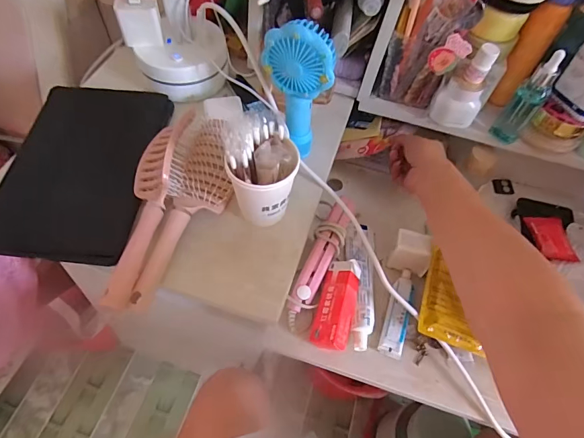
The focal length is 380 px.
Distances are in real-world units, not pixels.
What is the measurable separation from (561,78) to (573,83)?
0.020 meters

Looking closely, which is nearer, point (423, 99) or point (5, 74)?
point (423, 99)

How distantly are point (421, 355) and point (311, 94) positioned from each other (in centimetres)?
33.5

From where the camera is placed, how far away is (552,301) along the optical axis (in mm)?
283

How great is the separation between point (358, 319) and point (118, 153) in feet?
1.323

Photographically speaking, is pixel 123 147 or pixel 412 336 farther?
pixel 123 147

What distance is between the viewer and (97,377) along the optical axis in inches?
39.49

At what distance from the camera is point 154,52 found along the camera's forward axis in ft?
1.647

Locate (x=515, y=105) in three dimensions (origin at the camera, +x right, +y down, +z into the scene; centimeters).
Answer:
(29.2, -14.9, 49.8)

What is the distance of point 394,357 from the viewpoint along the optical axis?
45.8 centimetres

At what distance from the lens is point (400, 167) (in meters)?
0.533

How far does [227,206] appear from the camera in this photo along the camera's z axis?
1.454 feet

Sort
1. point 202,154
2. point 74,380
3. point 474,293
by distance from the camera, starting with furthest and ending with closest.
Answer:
point 74,380, point 202,154, point 474,293

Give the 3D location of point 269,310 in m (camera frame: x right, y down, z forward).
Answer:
(-0.022, 0.091, 0.380)

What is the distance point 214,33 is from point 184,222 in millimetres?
273

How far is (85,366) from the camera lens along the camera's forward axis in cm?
102.1

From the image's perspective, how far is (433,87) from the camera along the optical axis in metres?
0.519

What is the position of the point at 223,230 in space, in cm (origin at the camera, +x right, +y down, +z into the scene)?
(-7.8, 1.3, 43.1)

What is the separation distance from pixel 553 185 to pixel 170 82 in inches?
24.49

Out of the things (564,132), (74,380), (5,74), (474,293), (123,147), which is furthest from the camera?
(74,380)

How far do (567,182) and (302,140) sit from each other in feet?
1.509

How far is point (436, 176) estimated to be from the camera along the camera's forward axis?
0.435 m

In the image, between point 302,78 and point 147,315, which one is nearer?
point 302,78
